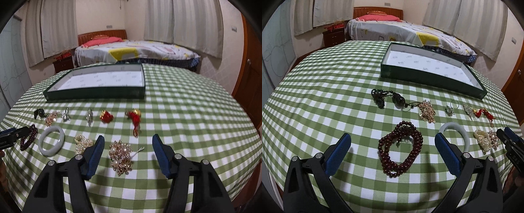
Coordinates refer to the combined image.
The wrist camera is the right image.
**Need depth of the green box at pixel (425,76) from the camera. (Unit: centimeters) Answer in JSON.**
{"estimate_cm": 21.2}

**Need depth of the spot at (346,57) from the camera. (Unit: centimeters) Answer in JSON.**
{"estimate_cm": 29.0}

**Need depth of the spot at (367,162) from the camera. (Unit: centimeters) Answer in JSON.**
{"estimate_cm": 11.2}

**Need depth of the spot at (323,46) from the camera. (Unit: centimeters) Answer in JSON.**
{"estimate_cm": 158.7}

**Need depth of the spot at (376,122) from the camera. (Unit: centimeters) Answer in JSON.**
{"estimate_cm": 15.2}

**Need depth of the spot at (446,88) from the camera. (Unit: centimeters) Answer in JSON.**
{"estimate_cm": 23.0}

